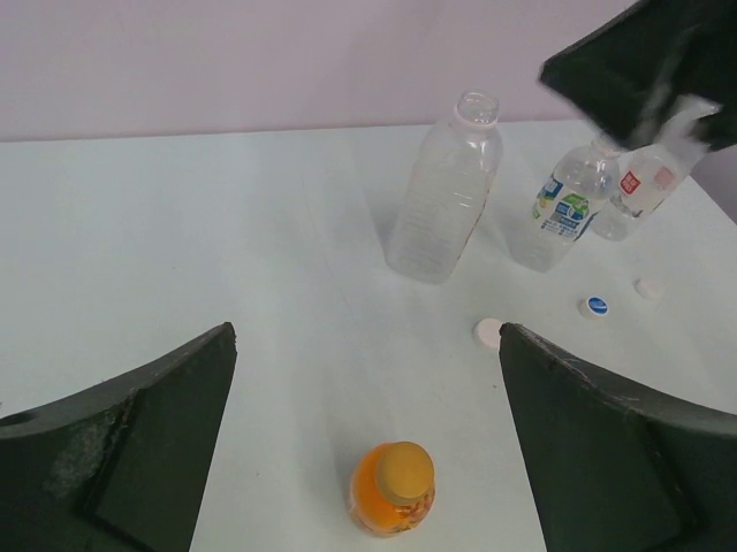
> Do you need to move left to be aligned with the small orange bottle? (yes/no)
No
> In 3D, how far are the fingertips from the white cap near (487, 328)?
40.3 centimeters
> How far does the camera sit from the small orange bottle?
30.5 centimeters
